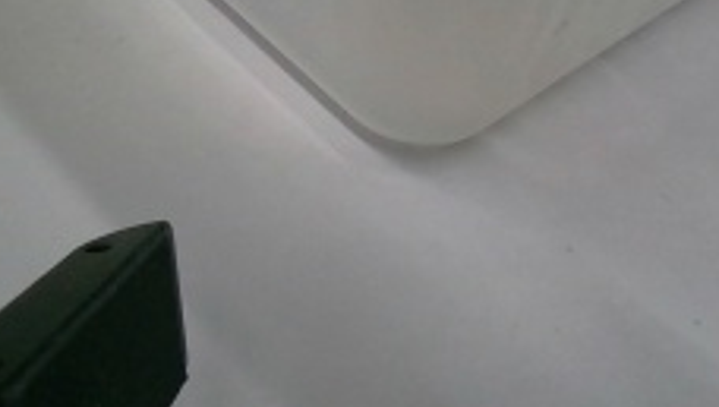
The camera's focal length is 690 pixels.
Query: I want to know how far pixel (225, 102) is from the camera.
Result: 170 millimeters.
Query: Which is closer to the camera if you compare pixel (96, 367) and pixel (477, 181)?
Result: Pixel (96, 367).
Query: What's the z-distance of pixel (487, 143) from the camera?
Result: 174 millimeters.
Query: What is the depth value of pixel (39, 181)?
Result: 149 millimeters.
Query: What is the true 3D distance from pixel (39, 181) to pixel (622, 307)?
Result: 129 millimeters.
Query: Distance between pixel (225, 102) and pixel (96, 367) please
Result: 105 millimeters.
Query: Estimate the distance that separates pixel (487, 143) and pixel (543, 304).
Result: 47 millimeters.
